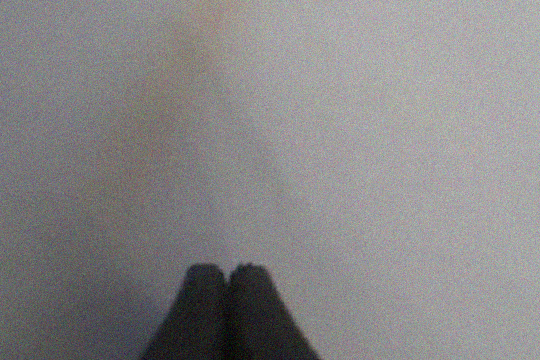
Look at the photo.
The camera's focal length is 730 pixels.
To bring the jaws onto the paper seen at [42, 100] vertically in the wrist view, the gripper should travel 0.029m up.
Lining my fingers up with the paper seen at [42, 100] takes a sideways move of 0.034m to the left.
